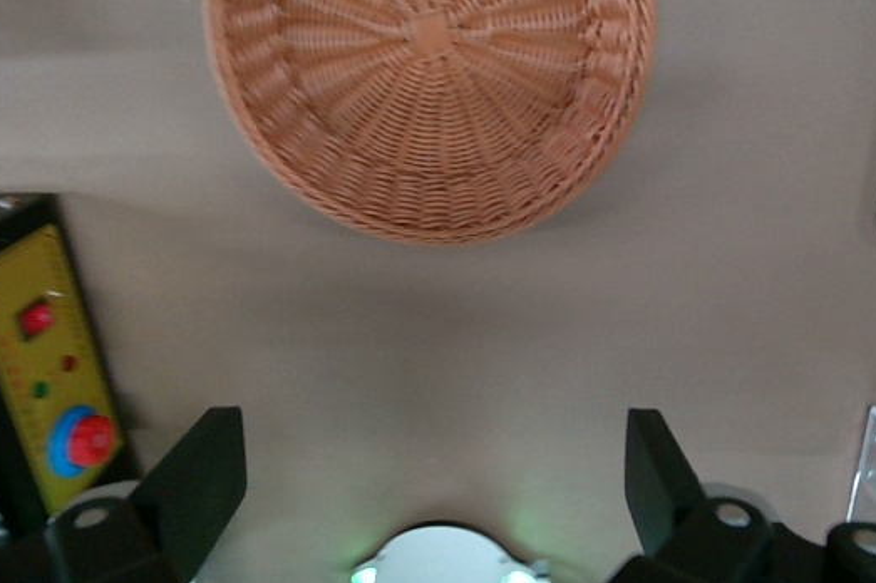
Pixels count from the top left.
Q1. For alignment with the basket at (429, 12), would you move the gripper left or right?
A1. Should be left.

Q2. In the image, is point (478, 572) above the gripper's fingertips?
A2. No.

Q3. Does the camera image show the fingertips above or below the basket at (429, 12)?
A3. In the camera image, the fingertips are below the basket at (429, 12).

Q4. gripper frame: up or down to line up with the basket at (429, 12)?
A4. Move up.

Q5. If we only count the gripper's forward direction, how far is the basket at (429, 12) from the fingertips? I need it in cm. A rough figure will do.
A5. 32 cm.

